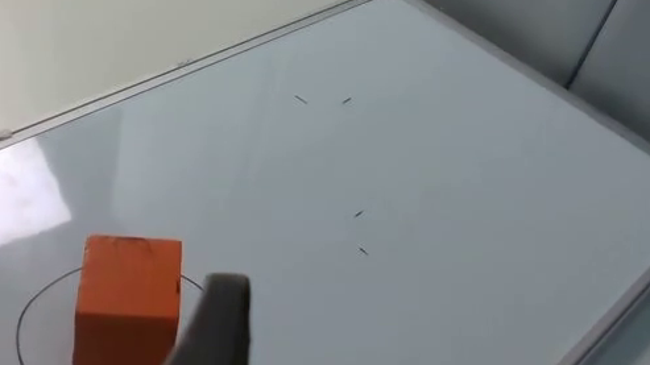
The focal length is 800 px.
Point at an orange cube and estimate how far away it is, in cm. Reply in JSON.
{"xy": [128, 297], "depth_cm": 39.6}
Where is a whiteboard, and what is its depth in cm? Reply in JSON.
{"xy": [433, 224], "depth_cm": 60.4}
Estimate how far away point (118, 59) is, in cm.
71.1
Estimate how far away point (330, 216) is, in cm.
59.4
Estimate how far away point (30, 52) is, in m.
0.701
